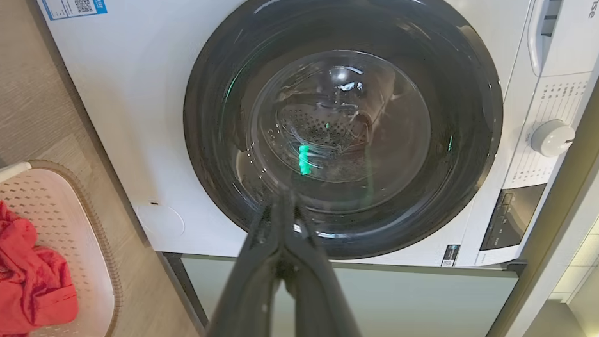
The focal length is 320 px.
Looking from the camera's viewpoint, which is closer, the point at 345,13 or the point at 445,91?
the point at 345,13

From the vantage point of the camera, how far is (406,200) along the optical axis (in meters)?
0.555

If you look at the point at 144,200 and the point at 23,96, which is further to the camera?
the point at 144,200

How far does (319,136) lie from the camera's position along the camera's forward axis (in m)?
0.541

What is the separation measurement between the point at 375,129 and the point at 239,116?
222 millimetres

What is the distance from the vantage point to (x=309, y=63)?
0.460 metres

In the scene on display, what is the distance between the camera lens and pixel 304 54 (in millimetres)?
447

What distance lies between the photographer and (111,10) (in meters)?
0.443

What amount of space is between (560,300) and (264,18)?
1.802m

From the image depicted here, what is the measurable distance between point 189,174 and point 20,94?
29.0 cm

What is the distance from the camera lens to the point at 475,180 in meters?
0.488

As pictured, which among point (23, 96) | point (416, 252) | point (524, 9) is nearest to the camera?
point (524, 9)

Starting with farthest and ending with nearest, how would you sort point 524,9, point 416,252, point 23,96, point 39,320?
point 416,252 → point 23,96 → point 39,320 → point 524,9

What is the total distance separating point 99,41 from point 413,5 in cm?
46.1

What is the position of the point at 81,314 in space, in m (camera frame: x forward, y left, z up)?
(0.459, 0.328, -0.220)

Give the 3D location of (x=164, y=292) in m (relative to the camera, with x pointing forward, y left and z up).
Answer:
(0.872, 0.379, -0.347)

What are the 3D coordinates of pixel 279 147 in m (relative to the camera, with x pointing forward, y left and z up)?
(0.556, 0.036, 0.037)

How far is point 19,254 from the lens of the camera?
39.0cm

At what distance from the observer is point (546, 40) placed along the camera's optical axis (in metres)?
0.391

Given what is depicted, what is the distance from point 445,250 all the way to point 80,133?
2.429ft

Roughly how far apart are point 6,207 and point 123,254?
331mm

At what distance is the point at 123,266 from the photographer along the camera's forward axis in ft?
2.292
